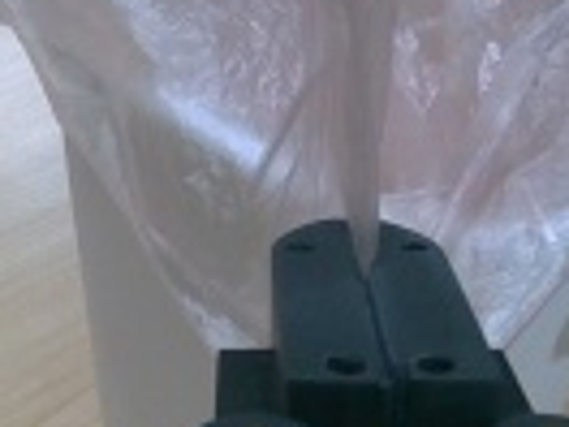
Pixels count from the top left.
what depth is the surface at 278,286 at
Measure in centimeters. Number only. 10
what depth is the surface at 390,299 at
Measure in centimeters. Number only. 10
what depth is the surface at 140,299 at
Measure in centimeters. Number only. 21
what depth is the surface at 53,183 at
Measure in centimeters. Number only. 37
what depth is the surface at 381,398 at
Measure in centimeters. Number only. 8
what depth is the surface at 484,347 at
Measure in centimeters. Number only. 8
